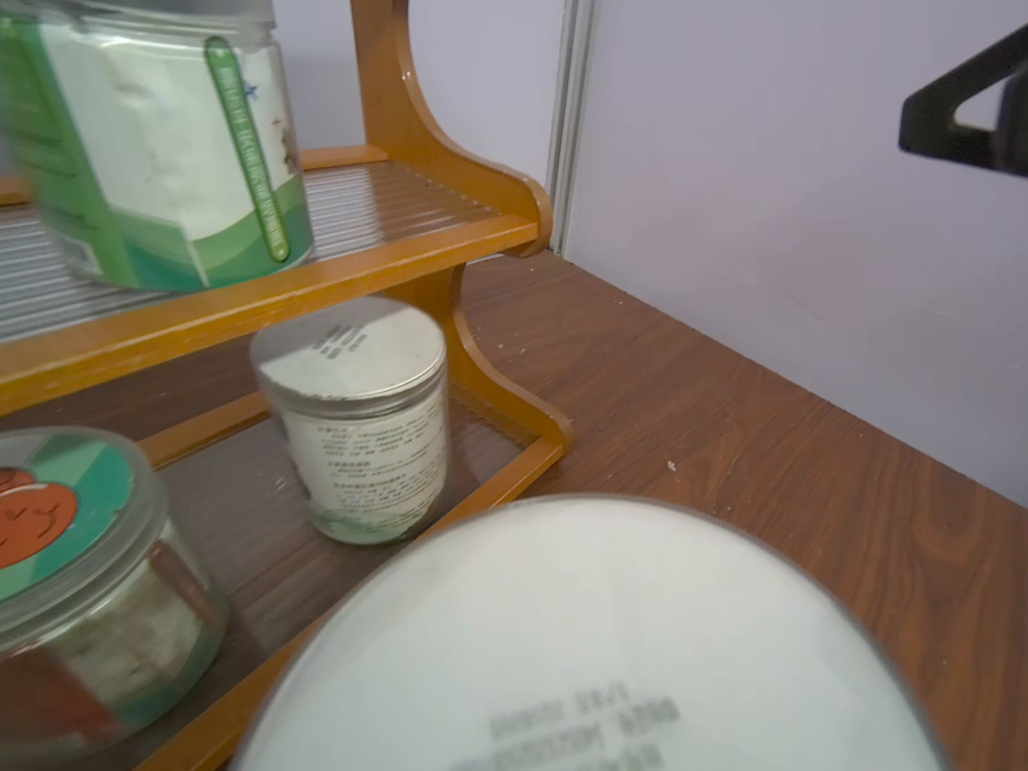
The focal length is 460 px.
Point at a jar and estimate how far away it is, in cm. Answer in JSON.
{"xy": [75, 605], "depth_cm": 14.0}
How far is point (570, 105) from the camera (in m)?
0.59
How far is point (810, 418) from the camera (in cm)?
45.3
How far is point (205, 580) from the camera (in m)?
0.20
